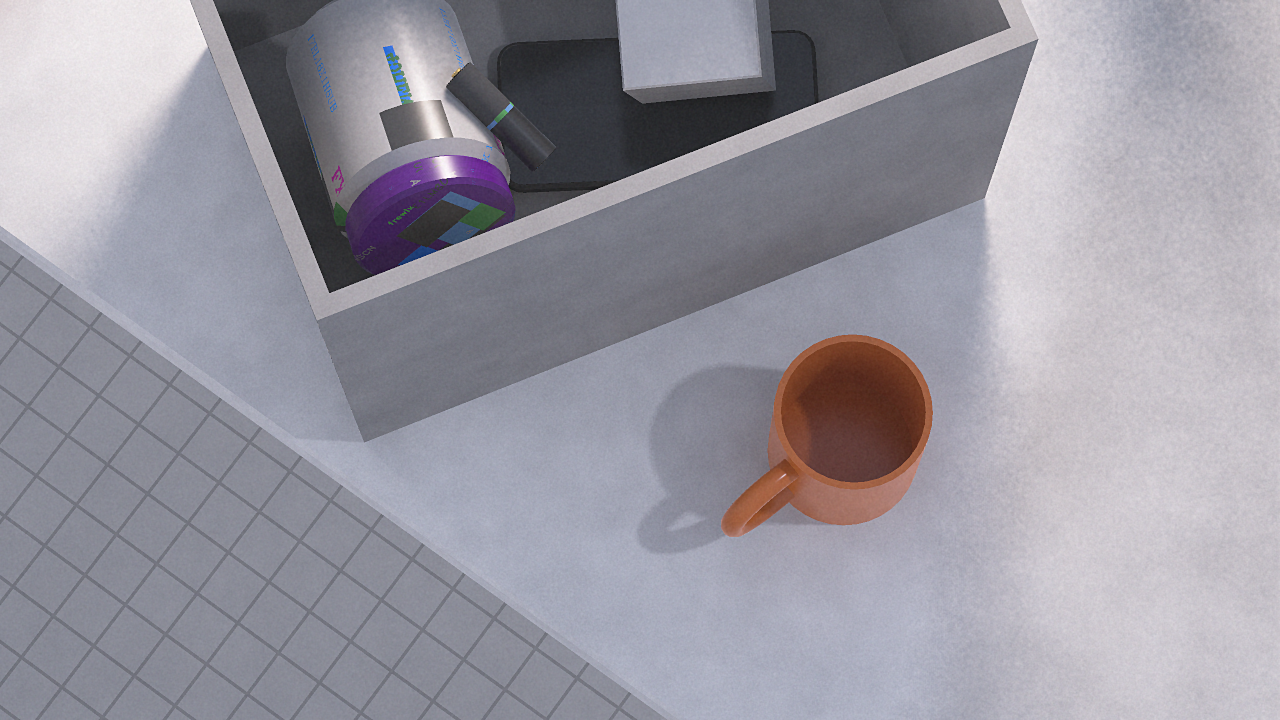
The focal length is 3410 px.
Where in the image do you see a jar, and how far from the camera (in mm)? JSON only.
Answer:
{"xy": [396, 129], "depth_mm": 1378}

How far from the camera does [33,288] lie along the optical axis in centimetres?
232.0

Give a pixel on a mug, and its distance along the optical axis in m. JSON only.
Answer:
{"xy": [840, 435], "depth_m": 1.509}

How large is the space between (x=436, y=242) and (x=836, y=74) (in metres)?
0.242

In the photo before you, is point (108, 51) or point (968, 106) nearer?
point (968, 106)

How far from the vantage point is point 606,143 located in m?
1.534

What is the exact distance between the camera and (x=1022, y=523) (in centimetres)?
150.4

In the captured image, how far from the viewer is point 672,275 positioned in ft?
4.752

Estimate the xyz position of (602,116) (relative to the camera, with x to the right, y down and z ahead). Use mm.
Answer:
(-17, -110, 1537)

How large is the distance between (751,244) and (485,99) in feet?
0.459

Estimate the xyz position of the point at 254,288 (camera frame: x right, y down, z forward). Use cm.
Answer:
(-17.3, -3.2, 153.0)

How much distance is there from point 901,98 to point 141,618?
1069 mm

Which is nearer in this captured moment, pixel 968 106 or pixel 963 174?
pixel 968 106

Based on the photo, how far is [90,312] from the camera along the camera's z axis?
2316mm

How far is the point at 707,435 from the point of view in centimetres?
151.3

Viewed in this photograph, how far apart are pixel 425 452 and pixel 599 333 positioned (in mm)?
95

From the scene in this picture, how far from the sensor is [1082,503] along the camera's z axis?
4.940ft

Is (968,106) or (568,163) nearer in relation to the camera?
(968,106)

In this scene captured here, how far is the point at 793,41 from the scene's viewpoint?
154.5 centimetres
